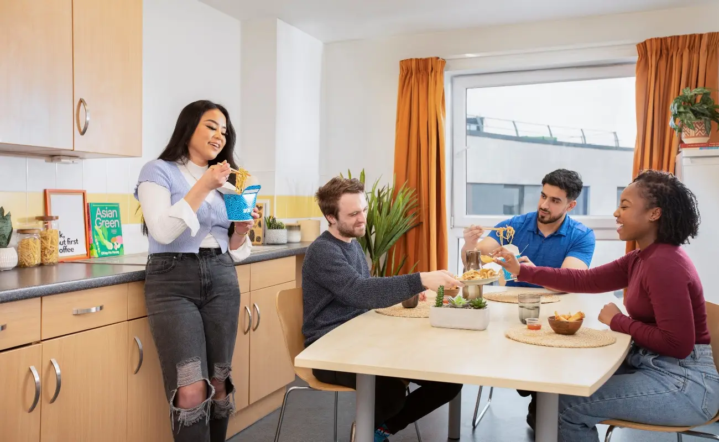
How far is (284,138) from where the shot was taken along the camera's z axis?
4602 mm

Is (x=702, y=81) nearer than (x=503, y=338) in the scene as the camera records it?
No

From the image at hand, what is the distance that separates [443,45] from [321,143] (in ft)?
4.21

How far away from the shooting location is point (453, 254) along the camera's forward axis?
503 cm

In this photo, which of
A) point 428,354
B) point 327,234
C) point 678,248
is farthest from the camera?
point 327,234

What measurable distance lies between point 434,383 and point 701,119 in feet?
8.60

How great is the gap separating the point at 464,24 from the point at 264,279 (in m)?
2.55

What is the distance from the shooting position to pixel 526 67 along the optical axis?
4.71 m

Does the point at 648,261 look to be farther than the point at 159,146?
No

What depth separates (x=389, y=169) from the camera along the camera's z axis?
5039mm

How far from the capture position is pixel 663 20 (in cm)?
423

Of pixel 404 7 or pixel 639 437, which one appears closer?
pixel 639 437

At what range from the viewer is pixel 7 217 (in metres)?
2.62

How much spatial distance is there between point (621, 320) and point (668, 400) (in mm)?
284

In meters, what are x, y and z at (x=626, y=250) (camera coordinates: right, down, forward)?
(1.92, 0.21, 4.37)

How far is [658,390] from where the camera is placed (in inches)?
74.3

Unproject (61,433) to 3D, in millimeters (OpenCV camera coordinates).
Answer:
(-1064, 761, 2164)

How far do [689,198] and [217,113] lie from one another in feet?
5.83

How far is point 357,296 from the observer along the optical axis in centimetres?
220

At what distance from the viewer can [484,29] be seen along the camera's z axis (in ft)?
15.3

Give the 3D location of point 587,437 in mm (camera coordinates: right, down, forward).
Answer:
(721, 684, 1914)

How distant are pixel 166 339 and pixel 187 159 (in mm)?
715

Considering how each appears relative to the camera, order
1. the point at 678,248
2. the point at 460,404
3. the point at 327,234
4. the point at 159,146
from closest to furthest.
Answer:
the point at 678,248, the point at 327,234, the point at 460,404, the point at 159,146
